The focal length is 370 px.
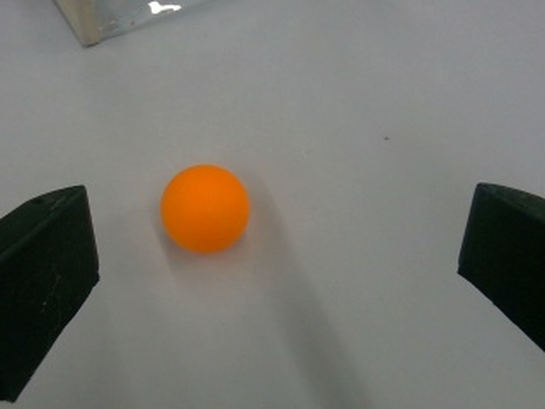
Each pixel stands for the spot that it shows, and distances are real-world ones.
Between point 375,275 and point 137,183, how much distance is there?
0.129 meters

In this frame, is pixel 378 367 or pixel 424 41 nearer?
pixel 378 367

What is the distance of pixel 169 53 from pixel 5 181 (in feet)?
0.396

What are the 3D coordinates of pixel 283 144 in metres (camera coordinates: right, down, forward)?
(0.006, -0.034, 0.207)

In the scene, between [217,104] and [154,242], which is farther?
[217,104]

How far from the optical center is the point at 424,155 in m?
0.210

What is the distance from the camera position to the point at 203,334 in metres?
0.163

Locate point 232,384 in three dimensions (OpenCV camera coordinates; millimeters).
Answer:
(-17, 76, 156)

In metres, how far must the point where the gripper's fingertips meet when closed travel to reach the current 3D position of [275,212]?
0.076

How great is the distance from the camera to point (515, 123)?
0.734 ft

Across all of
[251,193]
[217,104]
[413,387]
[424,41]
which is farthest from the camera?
[424,41]

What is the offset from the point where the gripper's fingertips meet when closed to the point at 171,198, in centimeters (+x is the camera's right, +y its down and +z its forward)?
(-4.6, -1.1, 4.3)

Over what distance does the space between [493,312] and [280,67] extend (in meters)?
0.175

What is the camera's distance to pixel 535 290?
0.074 metres

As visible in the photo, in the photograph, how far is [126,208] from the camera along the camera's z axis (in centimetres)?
18.5

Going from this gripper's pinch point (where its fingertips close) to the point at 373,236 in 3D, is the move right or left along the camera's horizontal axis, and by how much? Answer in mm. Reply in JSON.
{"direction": "right", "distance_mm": 48}

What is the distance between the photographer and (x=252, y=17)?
247mm

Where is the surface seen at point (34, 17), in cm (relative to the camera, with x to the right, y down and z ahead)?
(-15.9, -12.5, 23.6)

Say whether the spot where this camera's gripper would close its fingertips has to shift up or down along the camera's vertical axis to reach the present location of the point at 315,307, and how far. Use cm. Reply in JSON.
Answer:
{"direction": "down", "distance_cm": 3.9}

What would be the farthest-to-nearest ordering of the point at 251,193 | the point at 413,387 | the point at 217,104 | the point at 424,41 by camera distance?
the point at 424,41
the point at 217,104
the point at 251,193
the point at 413,387

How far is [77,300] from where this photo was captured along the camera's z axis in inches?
3.02

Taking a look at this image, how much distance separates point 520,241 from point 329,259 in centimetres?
10.9

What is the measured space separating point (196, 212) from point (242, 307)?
0.050 meters

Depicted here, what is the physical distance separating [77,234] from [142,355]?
0.100 meters

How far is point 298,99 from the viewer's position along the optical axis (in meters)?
0.221

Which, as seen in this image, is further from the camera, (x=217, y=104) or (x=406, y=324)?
(x=217, y=104)

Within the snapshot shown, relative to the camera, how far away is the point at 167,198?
15.8cm
